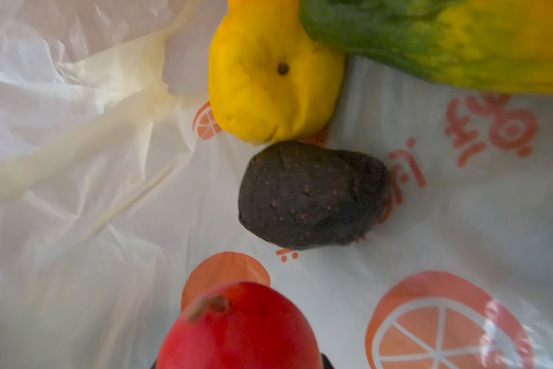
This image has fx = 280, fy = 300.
Q1. Which way does the green-and-yellow mango travel if it's shoved inward, toward the photo's middle, right or left?
A1. left

Q2. If the green-and-yellow mango had been mistakenly moved to exactly where the dark avocado is, which way would it need to go back in the image, left or right?
A2. right

Q3. If a loop walks image rows from top to bottom, which of the green-and-yellow mango or the dark avocado does it hit first?
A3. the green-and-yellow mango

